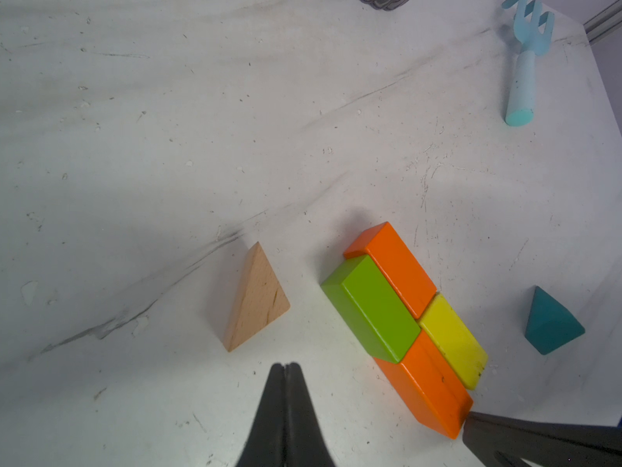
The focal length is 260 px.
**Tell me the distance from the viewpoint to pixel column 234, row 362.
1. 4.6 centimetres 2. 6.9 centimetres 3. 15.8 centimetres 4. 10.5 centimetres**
3. 15.8 centimetres

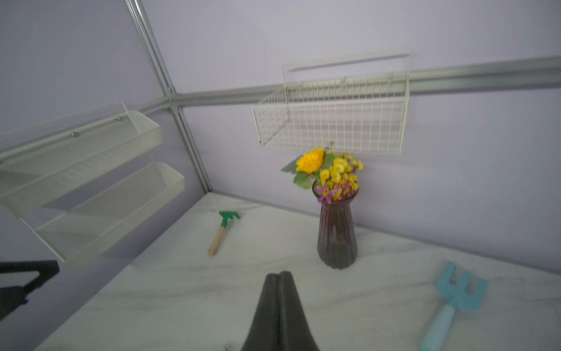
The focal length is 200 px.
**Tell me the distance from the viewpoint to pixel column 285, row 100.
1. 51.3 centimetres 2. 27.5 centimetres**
1. 51.3 centimetres

